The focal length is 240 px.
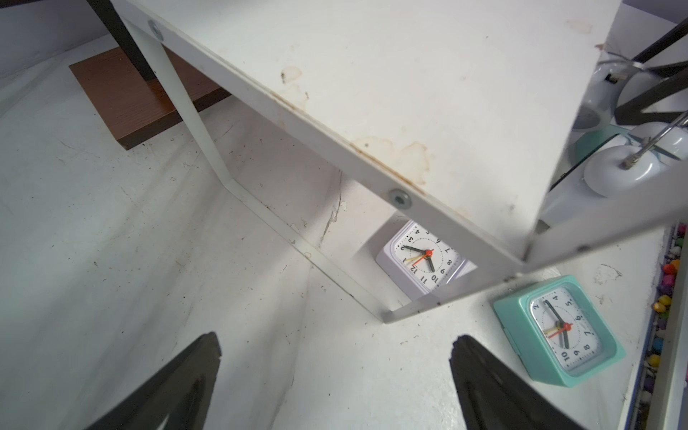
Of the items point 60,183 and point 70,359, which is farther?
point 60,183

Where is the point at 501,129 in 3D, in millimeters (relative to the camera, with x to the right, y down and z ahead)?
(56, -27, 83)

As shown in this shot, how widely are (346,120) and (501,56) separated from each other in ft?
0.250

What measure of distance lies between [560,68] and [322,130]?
104 mm

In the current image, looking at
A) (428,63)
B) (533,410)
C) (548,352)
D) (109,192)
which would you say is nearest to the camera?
(533,410)

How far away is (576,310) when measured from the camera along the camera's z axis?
195mm

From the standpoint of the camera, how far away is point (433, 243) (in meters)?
0.233

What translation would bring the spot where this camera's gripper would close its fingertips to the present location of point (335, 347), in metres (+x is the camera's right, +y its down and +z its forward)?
(-0.003, 0.053, 0.102)

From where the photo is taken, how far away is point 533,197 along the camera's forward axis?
0.235ft

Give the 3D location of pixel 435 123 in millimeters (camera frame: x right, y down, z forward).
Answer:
(33, -28, 83)

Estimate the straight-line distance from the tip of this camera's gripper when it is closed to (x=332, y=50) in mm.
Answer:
111

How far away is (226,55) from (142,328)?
214mm

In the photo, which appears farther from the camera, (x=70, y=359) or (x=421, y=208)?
(x=70, y=359)

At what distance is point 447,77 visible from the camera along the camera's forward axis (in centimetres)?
9.4

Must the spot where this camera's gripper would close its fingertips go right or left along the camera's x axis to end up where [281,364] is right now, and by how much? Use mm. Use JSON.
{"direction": "left", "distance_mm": 46}

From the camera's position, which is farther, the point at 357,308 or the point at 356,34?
the point at 357,308

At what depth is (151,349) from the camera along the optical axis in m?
0.191

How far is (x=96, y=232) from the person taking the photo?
23.1 cm

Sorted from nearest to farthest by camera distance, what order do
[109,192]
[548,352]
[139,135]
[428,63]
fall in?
[428,63] < [548,352] < [109,192] < [139,135]

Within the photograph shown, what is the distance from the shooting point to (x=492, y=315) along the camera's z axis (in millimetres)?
213

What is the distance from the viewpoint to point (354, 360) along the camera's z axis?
0.635 ft

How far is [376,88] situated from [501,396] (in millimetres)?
100

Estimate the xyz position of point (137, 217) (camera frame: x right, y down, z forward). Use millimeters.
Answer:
(-199, 5, 238)

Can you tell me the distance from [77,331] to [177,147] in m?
0.182

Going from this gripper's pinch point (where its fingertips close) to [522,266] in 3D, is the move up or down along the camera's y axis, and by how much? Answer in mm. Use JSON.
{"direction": "up", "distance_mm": 37}

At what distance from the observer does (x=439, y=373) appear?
0.192 metres

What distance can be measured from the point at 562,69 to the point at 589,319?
0.640 ft
